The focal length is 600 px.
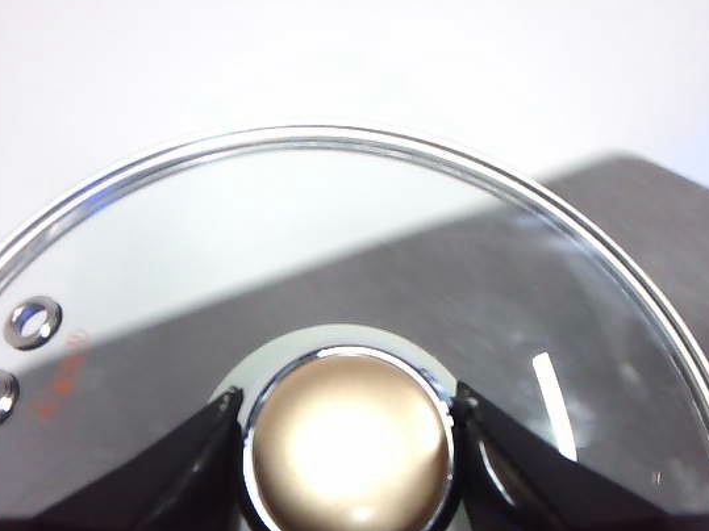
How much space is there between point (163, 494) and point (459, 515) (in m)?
0.058

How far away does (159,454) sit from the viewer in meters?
0.096

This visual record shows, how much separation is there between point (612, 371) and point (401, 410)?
10.9 cm

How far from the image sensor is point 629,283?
187 mm

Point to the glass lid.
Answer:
(312,256)

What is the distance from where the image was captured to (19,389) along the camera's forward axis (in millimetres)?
195

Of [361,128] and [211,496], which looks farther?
[361,128]

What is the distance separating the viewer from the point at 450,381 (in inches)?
5.11

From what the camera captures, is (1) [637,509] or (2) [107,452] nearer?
(1) [637,509]

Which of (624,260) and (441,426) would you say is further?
(624,260)

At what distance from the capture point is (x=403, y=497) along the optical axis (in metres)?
0.104

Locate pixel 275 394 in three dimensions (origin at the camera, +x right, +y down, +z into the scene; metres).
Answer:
(-0.015, 0.025, 0.114)

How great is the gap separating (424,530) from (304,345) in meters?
0.043

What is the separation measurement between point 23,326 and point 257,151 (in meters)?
0.101

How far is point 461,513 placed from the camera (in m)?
0.115

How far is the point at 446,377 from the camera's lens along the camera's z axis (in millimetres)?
131

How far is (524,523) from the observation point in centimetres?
9.6

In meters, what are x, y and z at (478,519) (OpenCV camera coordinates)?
(0.024, 0.050, 0.116)
